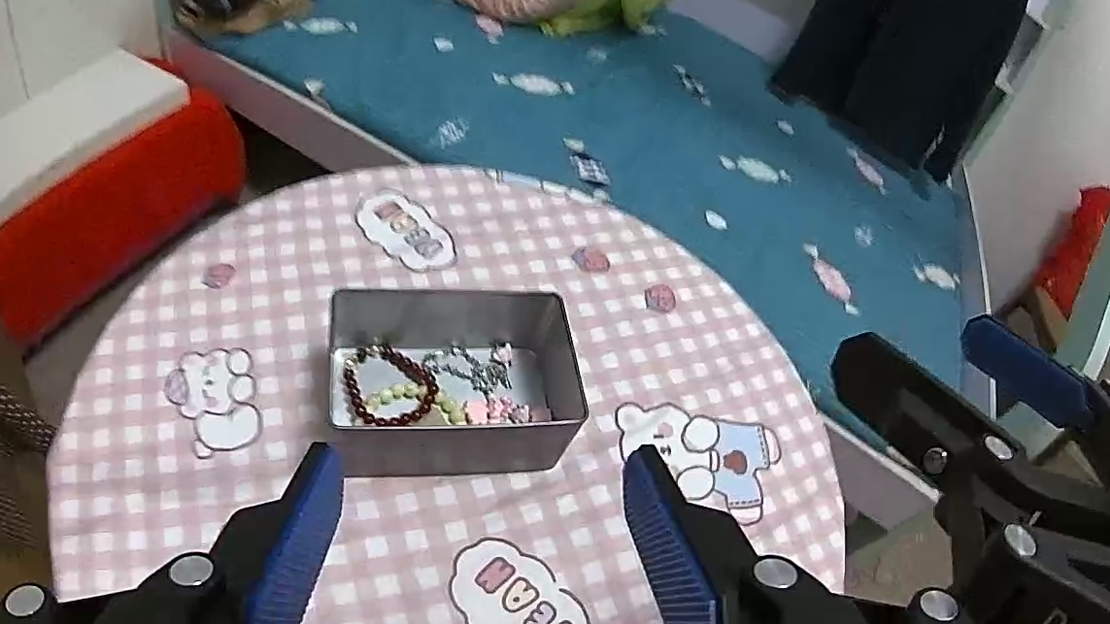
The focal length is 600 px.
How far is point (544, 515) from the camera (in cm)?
35.1
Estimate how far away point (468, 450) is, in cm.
32.7
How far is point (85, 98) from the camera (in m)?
1.006
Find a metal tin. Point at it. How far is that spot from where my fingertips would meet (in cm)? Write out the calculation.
Where the fingertips would meet: pixel (481, 459), depth ~ 13.1 cm
Metal tin: pixel (403, 316), depth ~ 37.6 cm
Forward = object depth - fingertip depth = 37.6 - 13.1 = 24.5 cm
Right of the fingertips ~ -5.0 cm
Down from the fingertips ~ -2.7 cm
Total distance = sqrt(forward**2 + right**2 + down**2) = sqrt(24.5**2 + (-5.0)**2 + (-2.7)**2) = 25.2 cm
